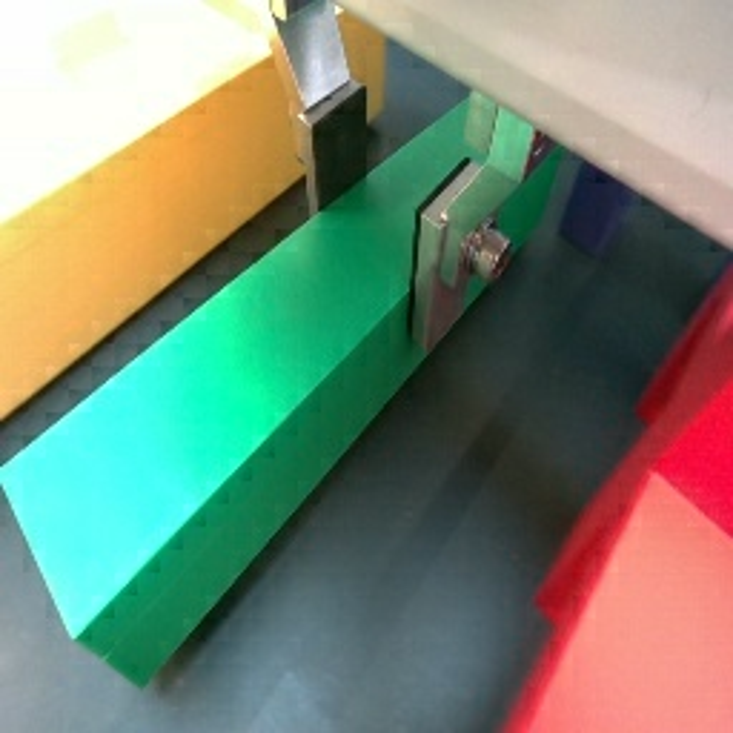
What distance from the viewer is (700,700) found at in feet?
0.213

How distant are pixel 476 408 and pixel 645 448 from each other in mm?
71

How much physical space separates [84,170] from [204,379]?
71 mm

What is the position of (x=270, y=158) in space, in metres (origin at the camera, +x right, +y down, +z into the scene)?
(-0.040, -0.070, 0.201)

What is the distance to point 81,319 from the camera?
6.48 inches

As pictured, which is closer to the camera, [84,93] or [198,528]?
[198,528]

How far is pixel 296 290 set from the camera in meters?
0.138

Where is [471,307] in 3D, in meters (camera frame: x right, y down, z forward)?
(0.048, -0.019, 0.191)

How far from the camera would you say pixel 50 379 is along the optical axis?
0.165 m

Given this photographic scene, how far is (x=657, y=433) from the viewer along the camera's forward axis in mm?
94

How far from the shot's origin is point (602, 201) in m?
0.192

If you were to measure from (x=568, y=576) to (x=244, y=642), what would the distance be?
9.0 cm

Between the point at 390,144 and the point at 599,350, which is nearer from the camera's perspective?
the point at 599,350

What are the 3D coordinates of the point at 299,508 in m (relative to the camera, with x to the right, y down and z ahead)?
(-0.020, 0.035, 0.148)

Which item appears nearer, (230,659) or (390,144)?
(230,659)

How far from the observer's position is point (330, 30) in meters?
0.145

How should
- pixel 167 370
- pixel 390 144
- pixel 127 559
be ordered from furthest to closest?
pixel 390 144 > pixel 167 370 > pixel 127 559

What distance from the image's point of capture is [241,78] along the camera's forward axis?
0.171m

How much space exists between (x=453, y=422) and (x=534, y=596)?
51 mm

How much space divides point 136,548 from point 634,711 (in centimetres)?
9.6

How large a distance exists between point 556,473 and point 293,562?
93 millimetres

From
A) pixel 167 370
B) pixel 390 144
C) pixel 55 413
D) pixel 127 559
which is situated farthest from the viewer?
pixel 390 144

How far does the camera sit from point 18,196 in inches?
5.33
